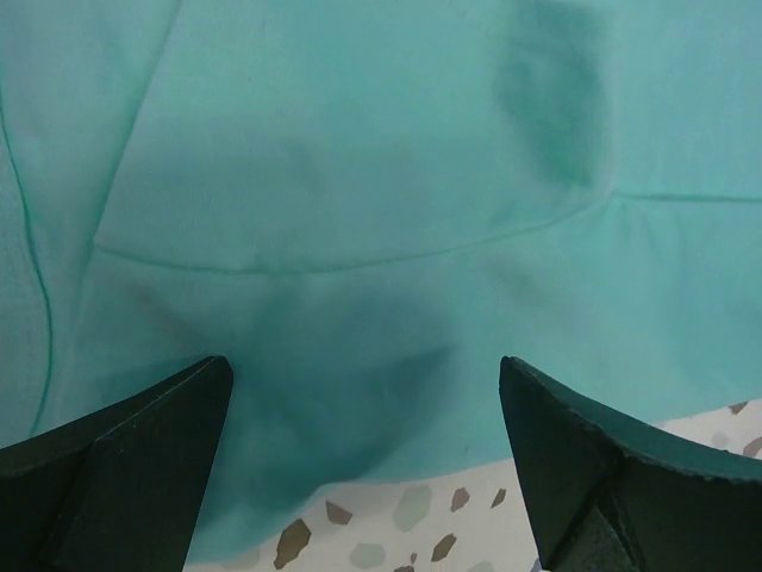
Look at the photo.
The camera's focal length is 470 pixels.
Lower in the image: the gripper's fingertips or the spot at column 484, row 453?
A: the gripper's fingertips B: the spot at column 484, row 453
B
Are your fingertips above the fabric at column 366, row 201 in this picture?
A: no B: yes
A
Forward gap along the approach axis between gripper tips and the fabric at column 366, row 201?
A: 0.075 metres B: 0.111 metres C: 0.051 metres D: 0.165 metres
C
